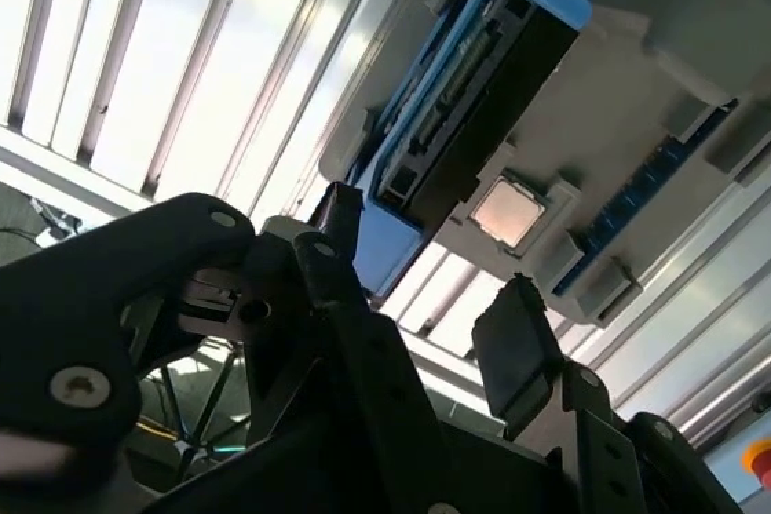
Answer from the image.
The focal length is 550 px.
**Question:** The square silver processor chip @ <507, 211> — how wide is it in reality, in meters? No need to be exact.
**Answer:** 0.03 meters

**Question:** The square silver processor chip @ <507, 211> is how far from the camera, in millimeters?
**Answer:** 315 millimeters

